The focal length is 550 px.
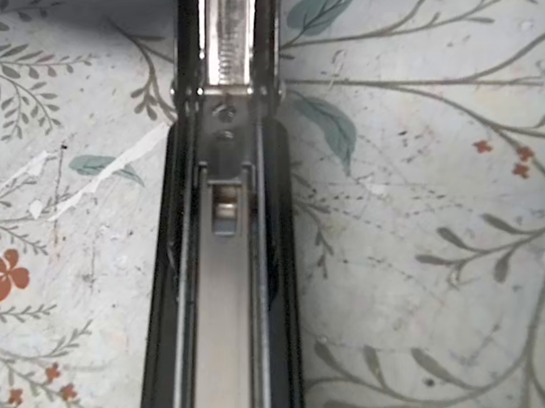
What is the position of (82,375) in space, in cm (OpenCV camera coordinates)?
(-4.6, 3.8, 12.4)

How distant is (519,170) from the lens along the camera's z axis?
143mm

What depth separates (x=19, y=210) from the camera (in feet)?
0.489

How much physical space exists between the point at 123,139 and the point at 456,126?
92 mm

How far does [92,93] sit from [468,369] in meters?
0.128

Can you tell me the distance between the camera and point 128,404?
0.395 feet

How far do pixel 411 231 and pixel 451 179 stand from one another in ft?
0.058

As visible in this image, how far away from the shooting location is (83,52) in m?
0.178

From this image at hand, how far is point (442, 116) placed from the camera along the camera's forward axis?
153 mm

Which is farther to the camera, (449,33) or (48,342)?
(449,33)

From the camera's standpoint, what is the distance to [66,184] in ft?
0.500

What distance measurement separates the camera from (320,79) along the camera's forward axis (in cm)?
16.3

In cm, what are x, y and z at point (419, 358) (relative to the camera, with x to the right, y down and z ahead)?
(3.1, 3.2, 12.1)

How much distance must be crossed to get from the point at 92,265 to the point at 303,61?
0.083 m

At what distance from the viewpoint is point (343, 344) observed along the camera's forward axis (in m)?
0.124

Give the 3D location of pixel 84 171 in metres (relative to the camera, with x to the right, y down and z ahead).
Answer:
(-0.055, -0.009, 0.154)

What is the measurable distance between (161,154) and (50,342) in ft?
0.186

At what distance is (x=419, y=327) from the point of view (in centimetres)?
12.5

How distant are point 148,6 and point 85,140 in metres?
0.054
